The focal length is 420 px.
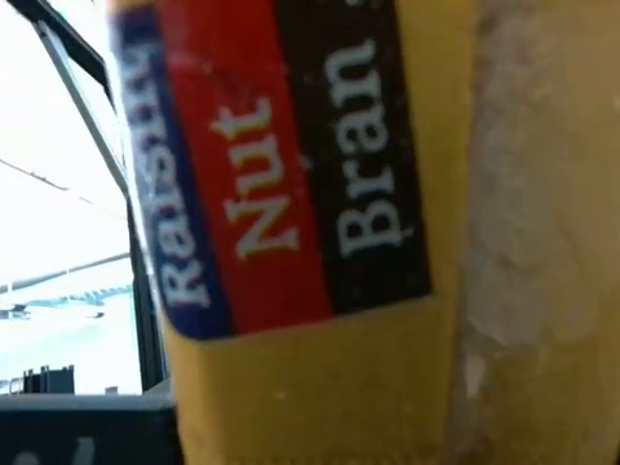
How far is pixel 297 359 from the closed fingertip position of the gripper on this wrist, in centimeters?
6.2

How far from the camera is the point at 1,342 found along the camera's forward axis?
3468 millimetres

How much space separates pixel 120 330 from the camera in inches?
142.05

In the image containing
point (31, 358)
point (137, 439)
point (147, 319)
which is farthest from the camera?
point (31, 358)

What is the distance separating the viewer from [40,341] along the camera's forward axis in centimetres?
351.5

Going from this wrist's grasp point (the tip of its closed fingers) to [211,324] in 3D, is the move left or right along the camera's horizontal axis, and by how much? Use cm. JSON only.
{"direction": "left", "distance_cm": 2.4}

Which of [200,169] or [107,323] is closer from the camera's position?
[200,169]

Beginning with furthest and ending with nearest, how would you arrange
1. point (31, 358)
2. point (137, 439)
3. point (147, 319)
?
point (31, 358)
point (147, 319)
point (137, 439)

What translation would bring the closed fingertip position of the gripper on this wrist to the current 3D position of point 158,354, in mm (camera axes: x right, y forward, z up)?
(-255, 566, -175)

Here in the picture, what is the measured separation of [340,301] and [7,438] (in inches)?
1.31

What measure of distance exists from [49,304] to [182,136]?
4.135 metres

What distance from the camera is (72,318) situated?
11.664ft

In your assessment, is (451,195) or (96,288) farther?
(96,288)

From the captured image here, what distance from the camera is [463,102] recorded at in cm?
4.7

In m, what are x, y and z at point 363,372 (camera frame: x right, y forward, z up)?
(0.006, 0.050, -0.017)

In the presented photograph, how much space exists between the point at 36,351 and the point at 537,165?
427.1cm

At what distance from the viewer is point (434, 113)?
0.153 feet

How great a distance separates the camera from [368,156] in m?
0.047

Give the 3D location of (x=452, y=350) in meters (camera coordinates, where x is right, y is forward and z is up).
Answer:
(0.017, 0.049, -0.014)

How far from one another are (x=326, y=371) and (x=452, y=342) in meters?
0.015

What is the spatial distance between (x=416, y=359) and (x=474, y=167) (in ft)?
0.077

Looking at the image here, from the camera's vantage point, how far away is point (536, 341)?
0.160 ft

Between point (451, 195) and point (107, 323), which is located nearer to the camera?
point (451, 195)

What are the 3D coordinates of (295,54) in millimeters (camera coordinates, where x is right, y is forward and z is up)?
(-2, 45, 19)

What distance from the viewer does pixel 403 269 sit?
0.160 ft

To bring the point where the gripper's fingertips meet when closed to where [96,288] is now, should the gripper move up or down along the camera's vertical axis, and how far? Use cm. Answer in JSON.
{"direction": "down", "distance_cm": 45.6}
